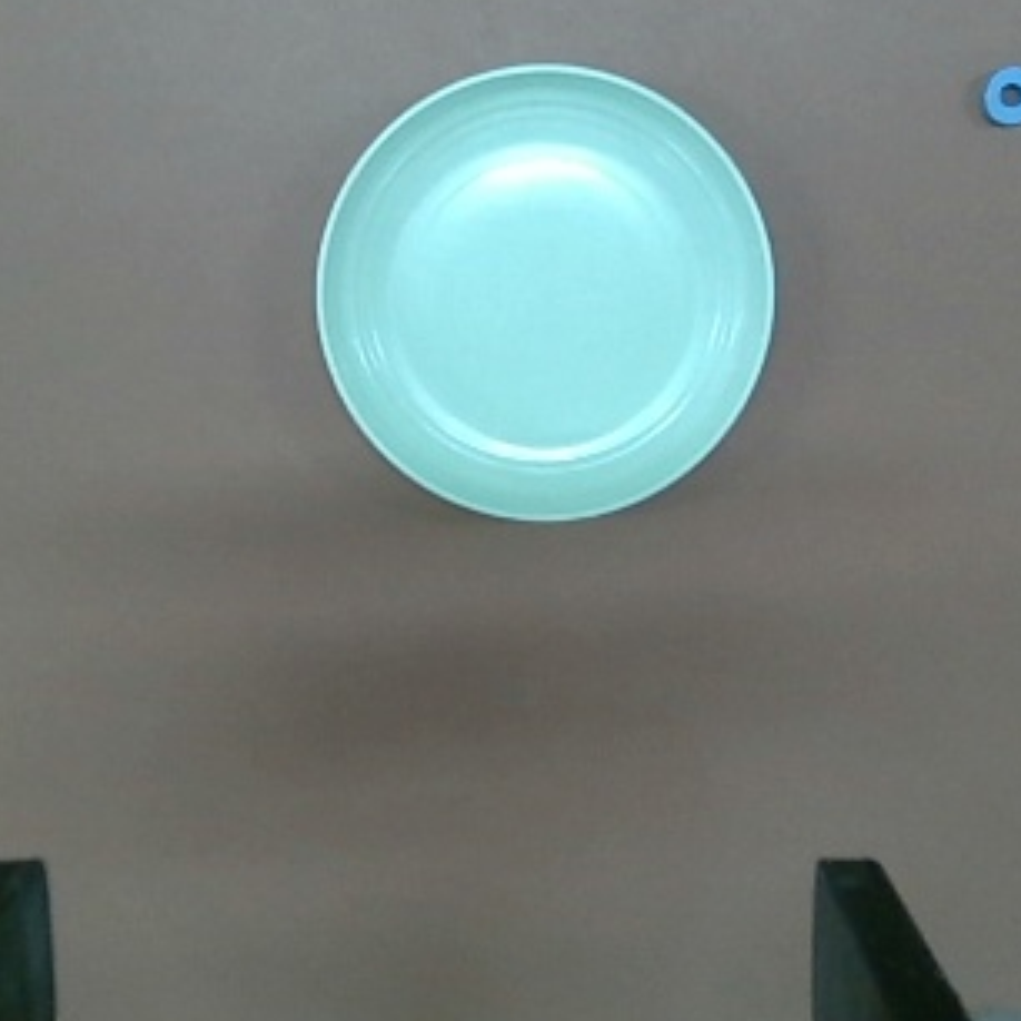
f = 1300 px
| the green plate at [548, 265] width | 19.7 centimetres. |
